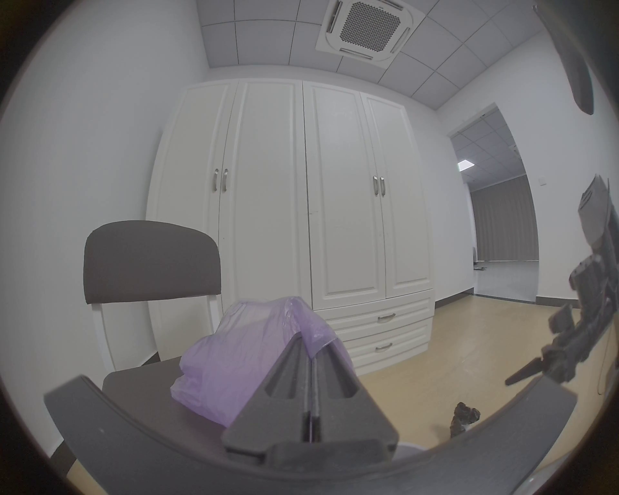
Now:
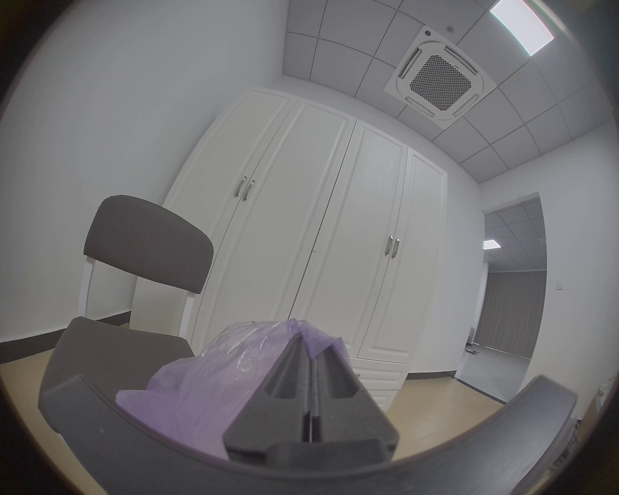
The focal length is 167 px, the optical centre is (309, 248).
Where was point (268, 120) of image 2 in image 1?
[217, 110]
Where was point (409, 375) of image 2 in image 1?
[436, 304]
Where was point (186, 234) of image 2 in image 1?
[184, 238]
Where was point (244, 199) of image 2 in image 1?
[224, 190]
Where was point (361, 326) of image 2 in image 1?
[379, 268]
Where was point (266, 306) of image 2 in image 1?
[286, 283]
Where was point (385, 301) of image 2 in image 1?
[391, 237]
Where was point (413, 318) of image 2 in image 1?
[421, 245]
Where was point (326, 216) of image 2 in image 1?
[308, 177]
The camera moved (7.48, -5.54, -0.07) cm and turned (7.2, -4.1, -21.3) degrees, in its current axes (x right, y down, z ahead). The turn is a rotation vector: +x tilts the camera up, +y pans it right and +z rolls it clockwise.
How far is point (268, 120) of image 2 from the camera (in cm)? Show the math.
Same point in image 1: (217, 110)
Lens distortion: too large to triangulate
Estimated depth: about 79.3 cm
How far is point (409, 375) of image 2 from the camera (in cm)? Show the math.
Same point in image 1: (436, 304)
Lens distortion: too large to triangulate
Estimated depth: about 132.4 cm
